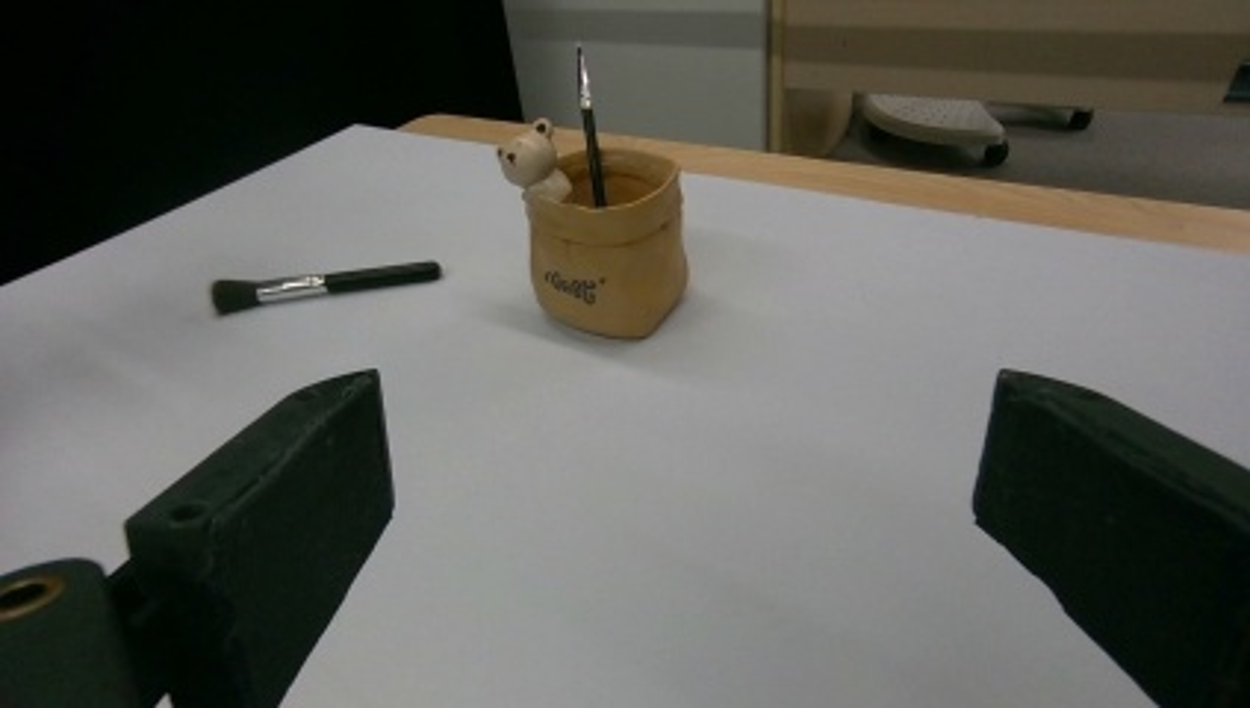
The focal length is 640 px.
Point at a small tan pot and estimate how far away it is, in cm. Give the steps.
Position in the image: (608, 272)
Endpoints: (532, 250), (679, 239)
Span in pixels = √((679 - 532)² + (250 - 239)²) = 147 px
Physical span ≈ 7.4 cm
Depth = focal length · physical span / span in pixels = 640 · 7.4 / 147 = 32.2 cm
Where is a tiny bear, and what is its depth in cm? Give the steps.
Position in the image: (526, 154)
Endpoints: (523, 134), (541, 196)
Span in pixels = √((541 - 523)² + (196 - 134)²) = 65 px
Physical span ≈ 2.9 cm
Depth = focal length · physical span / span in pixels = 640 · 2.9 / 65 = 28.6 cm
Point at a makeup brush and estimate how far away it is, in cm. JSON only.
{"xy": [237, 293], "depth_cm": 40.4}
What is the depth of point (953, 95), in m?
1.323
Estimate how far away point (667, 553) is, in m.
0.234
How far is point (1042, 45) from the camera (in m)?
1.195
